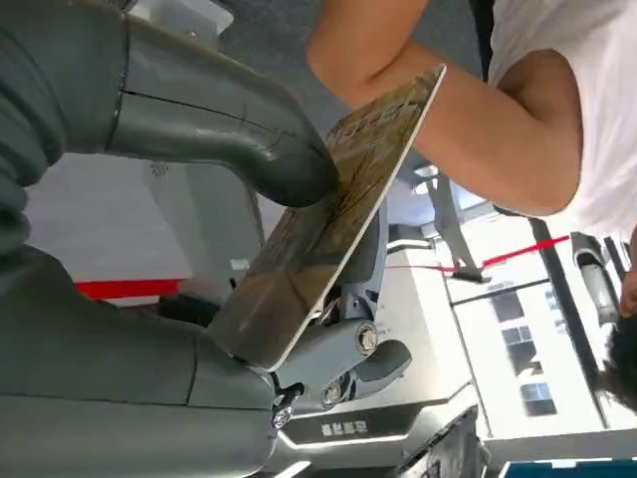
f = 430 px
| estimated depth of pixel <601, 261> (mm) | 1614 |
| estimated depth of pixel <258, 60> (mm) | 1727 |
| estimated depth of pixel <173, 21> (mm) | 1307 |
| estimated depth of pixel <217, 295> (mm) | 1093 |
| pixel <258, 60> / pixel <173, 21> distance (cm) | 46.8 |
